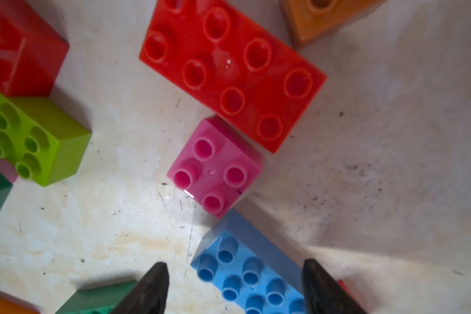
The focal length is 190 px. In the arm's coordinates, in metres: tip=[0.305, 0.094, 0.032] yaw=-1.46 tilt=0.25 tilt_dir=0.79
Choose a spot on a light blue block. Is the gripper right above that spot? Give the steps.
Light blue block: pixel (250, 284)
Going straight down, the gripper lands at: (234, 272)
Offset right in the image ~ 0.009 m
Offset up in the image ~ -0.002 m
Image right, in the arm's axes = (cos(yaw), sin(yaw)) = (cos(-1.46), sin(-1.46)) = (0.111, -0.994)
Image up, in the arm's axes = (-sin(yaw), cos(yaw)) = (0.994, 0.111)
Move = offset right * image right + offset up * image up = 0.009 * (0.111, -0.994) + (-0.002) * (0.994, 0.111) = (-0.001, -0.009) m
Target = tip + move = (0.305, 0.094) + (-0.001, -0.009) = (0.304, 0.085) m
Length of the move = sqrt((-0.001)**2 + (-0.009)**2) = 0.009 m
Lined up (within 0.02 m)? 0.009 < 0.02, so yes
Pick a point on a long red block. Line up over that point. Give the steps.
Long red block: pixel (232, 68)
Going straight down, the gripper lands at: (234, 272)
Offset right in the image ~ 0.000 m
Offset up in the image ~ 0.088 m
Image right, in the arm's axes = (cos(yaw), sin(yaw)) = (cos(-1.46), sin(-1.46)) = (0.111, -0.994)
Image up, in the arm's axes = (-sin(yaw), cos(yaw)) = (0.994, 0.111)
Move = offset right * image right + offset up * image up = 0.000 * (0.111, -0.994) + 0.088 * (0.994, 0.111) = (0.087, 0.010) m
Target = tip + move = (0.305, 0.094) + (0.087, 0.010) = (0.392, 0.104) m
Length of the move = sqrt(0.087**2 + 0.010**2) = 0.088 m
Lined up before moving (within 0.02 m)? 0.088 >= 0.02, so no
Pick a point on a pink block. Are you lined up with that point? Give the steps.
Pink block: pixel (215, 166)
Going straight down, the gripper lands at: (234, 272)
Offset right in the image ~ -0.008 m
Offset up in the image ~ 0.053 m
Image right, in the arm's axes = (cos(yaw), sin(yaw)) = (cos(-1.46), sin(-1.46)) = (0.111, -0.994)
Image up, in the arm's axes = (-sin(yaw), cos(yaw)) = (0.994, 0.111)
Move = offset right * image right + offset up * image up = -0.008 * (0.111, -0.994) + 0.053 * (0.994, 0.111) = (0.052, 0.014) m
Target = tip + move = (0.305, 0.094) + (0.052, 0.014) = (0.357, 0.108) m
Length of the move = sqrt(0.052**2 + 0.014**2) = 0.054 m
Lined up (within 0.02 m)? 0.054 >= 0.02, so no
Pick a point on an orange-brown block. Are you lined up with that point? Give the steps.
Orange-brown block: pixel (322, 18)
Going straight down, the gripper lands at: (234, 272)
Offset right in the image ~ 0.028 m
Offset up in the image ~ 0.101 m
Image right, in the arm's axes = (cos(yaw), sin(yaw)) = (cos(-1.46), sin(-1.46)) = (0.111, -0.994)
Image up, in the arm's axes = (-sin(yaw), cos(yaw)) = (0.994, 0.111)
Move = offset right * image right + offset up * image up = 0.028 * (0.111, -0.994) + 0.101 * (0.994, 0.111) = (0.104, -0.017) m
Target = tip + move = (0.305, 0.094) + (0.104, -0.017) = (0.409, 0.077) m
Length of the move = sqrt(0.104**2 + (-0.017)**2) = 0.105 m
Lined up (within 0.02 m)? 0.105 >= 0.02, so no
